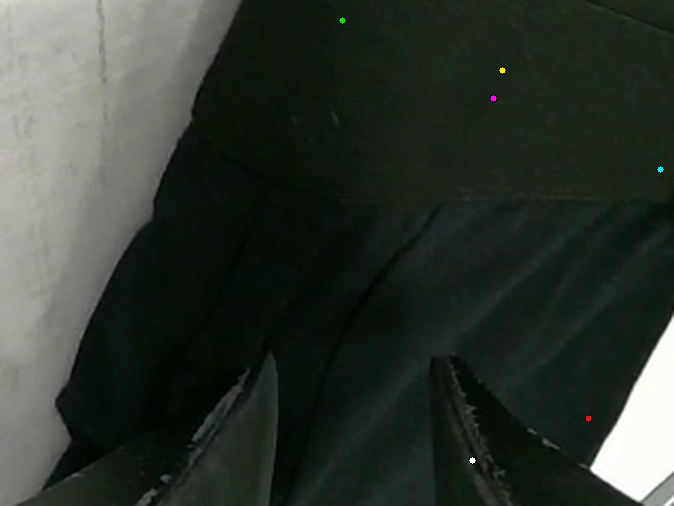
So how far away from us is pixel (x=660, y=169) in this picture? 18.6 cm
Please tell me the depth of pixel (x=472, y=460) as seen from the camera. 9.2 cm
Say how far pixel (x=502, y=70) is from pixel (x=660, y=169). 6.5 cm
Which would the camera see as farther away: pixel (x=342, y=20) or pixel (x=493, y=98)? Pixel (x=493, y=98)
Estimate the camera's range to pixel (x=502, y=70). 14.1 cm
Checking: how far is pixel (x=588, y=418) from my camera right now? 23.7 cm
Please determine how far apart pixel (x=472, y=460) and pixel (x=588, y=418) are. 15.8 cm
